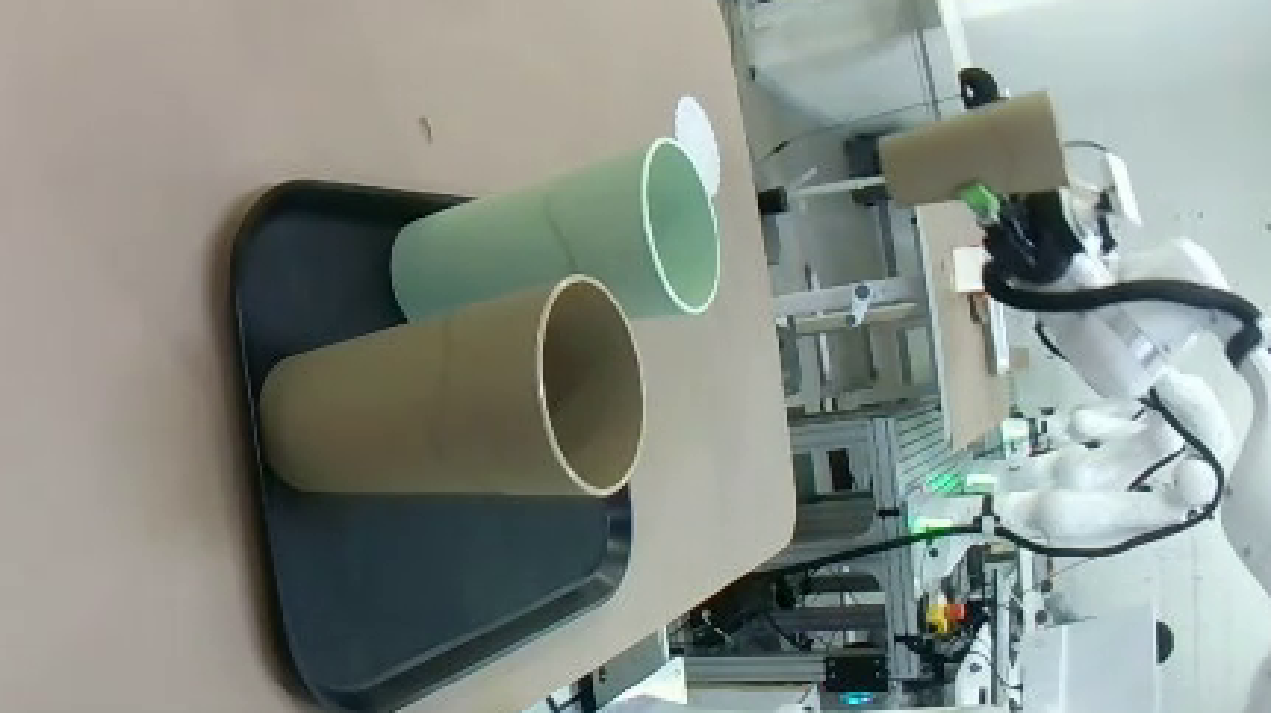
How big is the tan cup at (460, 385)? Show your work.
True size: about 16.9 cm
Edges: (263, 385), (641, 385)
Size in the image = 641 - 263 = 378 px
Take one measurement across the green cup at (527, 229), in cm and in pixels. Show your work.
True size: about 16.6 cm
Edges: (401, 231), (714, 227)
Size in the image = sqrt((714 - 401)^2 + (231 - 227)^2) = 313 px
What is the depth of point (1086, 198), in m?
0.870
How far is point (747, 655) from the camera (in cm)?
275.3
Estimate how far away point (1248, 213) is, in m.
4.241
